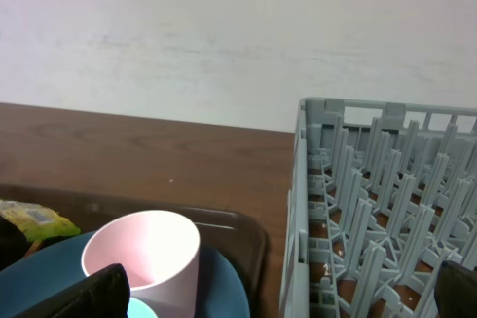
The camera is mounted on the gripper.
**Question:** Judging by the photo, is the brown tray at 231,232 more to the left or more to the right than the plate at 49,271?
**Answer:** right

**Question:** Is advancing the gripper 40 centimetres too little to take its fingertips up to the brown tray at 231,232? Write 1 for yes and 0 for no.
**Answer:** 0

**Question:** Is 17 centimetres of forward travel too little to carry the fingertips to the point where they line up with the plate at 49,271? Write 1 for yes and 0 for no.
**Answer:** 0

